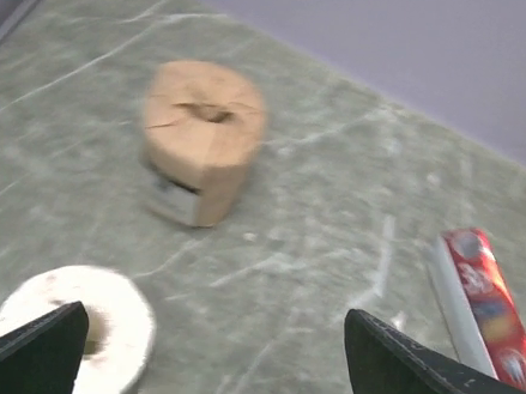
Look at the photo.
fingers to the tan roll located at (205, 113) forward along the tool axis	25 cm
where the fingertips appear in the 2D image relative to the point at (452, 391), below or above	Above
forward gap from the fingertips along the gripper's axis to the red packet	15 cm
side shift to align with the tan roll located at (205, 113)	Left: 2 cm
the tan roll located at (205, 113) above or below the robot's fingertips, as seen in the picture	Above
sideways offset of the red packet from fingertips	Right: 26 cm
